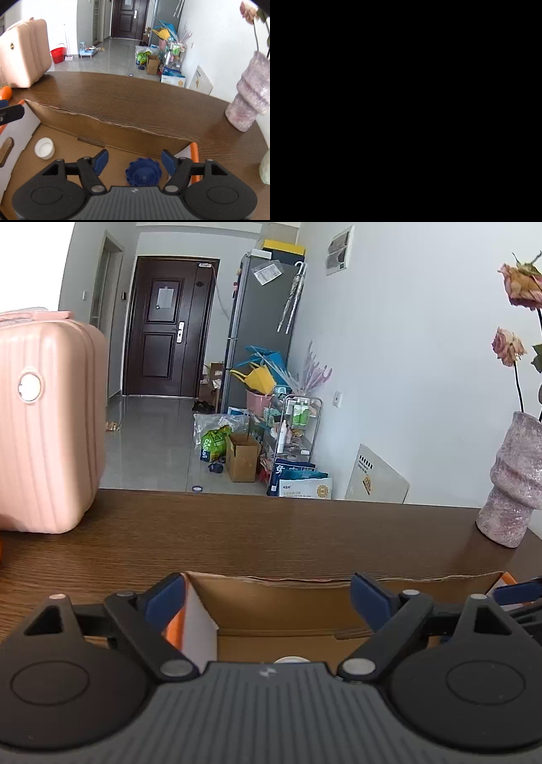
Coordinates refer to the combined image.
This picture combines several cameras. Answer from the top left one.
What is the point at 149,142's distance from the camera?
0.186 metres

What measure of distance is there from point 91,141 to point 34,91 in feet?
0.960

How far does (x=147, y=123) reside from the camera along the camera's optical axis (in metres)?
0.272

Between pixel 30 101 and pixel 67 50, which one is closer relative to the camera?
pixel 30 101

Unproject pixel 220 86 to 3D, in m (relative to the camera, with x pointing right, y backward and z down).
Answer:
(0.612, -0.727, -0.257)

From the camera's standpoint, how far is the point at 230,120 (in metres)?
0.313

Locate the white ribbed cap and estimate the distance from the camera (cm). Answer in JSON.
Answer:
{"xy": [44, 150], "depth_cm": 17.7}

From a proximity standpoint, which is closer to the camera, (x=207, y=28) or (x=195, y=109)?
(x=195, y=109)

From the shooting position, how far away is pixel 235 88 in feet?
1.862

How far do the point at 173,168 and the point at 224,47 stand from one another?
1.038 metres

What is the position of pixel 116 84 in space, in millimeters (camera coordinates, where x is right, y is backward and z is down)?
(-55, -352, -109)

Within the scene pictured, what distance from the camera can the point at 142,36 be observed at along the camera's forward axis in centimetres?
357.5

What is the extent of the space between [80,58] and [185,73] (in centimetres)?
214.5

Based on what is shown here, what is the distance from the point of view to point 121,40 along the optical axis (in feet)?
11.485

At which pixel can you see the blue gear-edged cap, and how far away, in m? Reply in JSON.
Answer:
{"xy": [143, 174], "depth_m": 0.176}

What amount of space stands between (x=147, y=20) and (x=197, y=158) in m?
4.493

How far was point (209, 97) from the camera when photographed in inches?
15.10

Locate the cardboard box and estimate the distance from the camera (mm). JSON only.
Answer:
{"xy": [118, 133], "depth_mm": 187}

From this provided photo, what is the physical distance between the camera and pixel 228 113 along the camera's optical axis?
1.062ft

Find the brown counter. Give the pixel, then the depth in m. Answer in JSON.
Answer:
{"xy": [135, 94], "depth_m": 0.330}
